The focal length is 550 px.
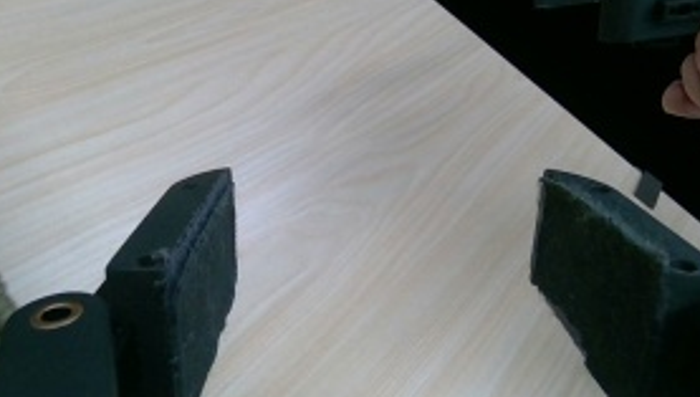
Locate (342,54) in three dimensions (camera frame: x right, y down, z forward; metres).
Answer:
(-0.006, -0.119, 0.450)

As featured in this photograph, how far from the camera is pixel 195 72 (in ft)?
1.23

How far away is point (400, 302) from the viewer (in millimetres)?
328

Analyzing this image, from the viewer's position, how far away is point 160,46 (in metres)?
0.38

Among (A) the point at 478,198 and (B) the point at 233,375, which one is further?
(A) the point at 478,198

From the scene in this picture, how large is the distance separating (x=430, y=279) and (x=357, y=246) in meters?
0.05

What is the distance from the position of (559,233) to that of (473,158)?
35.0 centimetres

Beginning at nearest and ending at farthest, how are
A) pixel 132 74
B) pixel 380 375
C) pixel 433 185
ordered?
pixel 380 375 < pixel 132 74 < pixel 433 185

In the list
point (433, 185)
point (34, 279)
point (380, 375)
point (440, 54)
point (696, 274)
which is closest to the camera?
point (696, 274)

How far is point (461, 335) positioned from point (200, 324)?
0.901 feet

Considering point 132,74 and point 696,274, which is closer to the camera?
point 696,274

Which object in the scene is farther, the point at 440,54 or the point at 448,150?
the point at 440,54

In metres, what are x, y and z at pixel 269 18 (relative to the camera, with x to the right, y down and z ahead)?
(-0.066, -0.147, 0.442)

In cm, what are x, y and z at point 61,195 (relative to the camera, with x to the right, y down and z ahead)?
(-15.2, -0.1, 28.5)

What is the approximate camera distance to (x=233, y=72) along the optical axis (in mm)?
389

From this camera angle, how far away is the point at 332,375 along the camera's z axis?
11.26 inches

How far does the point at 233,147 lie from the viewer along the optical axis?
1.145 ft

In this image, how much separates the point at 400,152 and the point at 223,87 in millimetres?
136

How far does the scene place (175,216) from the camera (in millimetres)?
80

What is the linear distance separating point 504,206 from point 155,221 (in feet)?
1.20

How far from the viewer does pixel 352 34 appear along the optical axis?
474mm

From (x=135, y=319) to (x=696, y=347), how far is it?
7.1 centimetres

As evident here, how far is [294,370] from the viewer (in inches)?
11.02
